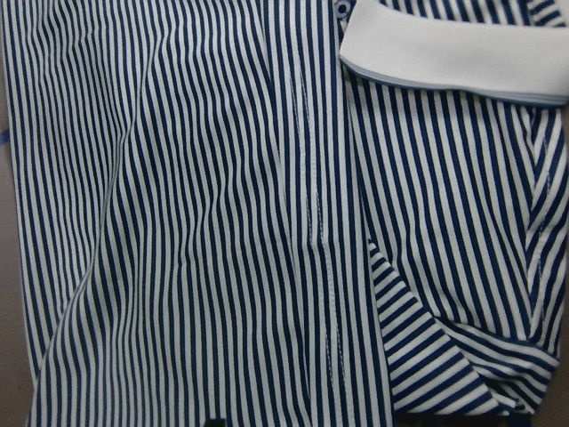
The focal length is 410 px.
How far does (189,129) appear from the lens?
261 mm

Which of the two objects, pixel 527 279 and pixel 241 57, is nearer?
pixel 527 279

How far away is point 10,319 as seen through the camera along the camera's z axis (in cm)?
29.1

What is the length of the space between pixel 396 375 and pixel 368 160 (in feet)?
0.363

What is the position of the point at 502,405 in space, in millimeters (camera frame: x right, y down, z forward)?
(95, 84, 179)

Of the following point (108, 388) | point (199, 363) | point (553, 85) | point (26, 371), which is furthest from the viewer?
point (26, 371)

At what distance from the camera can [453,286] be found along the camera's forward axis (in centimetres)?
20.0

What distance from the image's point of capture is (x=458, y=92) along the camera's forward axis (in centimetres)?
21.0

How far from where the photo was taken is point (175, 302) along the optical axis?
248 millimetres

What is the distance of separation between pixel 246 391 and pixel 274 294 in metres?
0.054

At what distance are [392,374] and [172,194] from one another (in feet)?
0.537

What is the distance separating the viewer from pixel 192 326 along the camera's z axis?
0.244 metres

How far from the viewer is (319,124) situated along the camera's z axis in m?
0.228

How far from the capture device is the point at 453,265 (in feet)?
0.661

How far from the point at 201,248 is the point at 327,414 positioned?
0.377 feet

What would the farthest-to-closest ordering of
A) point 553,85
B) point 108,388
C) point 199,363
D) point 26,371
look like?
point 26,371 > point 108,388 > point 199,363 > point 553,85

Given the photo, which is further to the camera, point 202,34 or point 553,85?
point 202,34

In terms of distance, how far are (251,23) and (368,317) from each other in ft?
0.607

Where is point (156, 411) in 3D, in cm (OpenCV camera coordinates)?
(-7.7, 11.8, 24.2)

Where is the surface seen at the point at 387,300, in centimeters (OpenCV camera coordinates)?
(5.1, 4.5, 20.9)

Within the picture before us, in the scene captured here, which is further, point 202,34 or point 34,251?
point 34,251

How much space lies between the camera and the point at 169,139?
265mm

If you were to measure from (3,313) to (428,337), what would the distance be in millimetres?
288
